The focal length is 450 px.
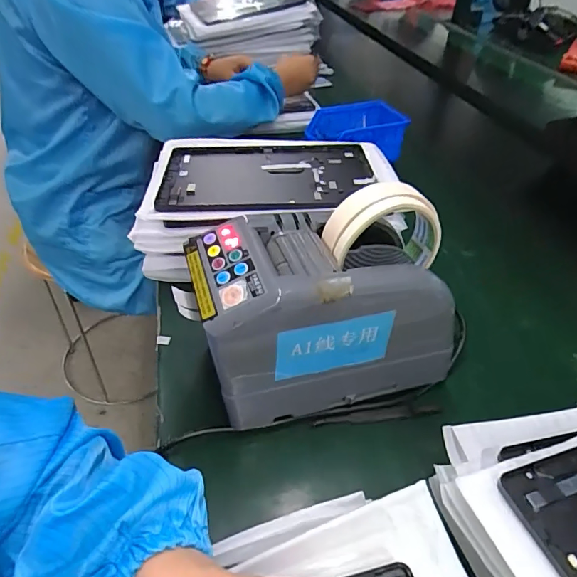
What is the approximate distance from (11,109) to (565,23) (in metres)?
1.410

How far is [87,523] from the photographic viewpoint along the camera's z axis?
242 millimetres

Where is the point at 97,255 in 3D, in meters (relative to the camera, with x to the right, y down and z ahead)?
(-0.375, -0.064, 0.878)

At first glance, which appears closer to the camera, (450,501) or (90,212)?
(450,501)

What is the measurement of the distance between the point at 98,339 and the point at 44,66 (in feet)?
3.078

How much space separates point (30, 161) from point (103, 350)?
2.363 ft

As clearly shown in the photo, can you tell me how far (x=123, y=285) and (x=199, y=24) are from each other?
610mm

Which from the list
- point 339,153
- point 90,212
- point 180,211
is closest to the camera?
point 180,211

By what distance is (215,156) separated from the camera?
1.900 feet

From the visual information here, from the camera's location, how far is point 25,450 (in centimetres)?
26.9

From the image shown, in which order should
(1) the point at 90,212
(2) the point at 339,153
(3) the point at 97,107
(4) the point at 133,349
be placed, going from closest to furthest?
(2) the point at 339,153, (3) the point at 97,107, (1) the point at 90,212, (4) the point at 133,349

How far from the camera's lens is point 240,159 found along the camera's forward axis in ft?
1.889

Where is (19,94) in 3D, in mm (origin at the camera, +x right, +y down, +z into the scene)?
(-438, -316, 734)

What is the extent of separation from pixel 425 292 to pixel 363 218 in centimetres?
7.0

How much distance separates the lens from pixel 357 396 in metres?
0.374

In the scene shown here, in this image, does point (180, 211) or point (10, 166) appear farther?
point (10, 166)

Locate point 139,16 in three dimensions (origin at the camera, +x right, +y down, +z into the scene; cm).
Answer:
(-22.2, -40.5, 67.4)

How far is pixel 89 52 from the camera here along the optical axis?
2.115ft

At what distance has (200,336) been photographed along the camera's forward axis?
0.439 m

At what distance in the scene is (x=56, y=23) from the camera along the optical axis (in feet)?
2.060

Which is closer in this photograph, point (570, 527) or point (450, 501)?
point (570, 527)

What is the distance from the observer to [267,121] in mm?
766

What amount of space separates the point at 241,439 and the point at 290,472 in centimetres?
4.8
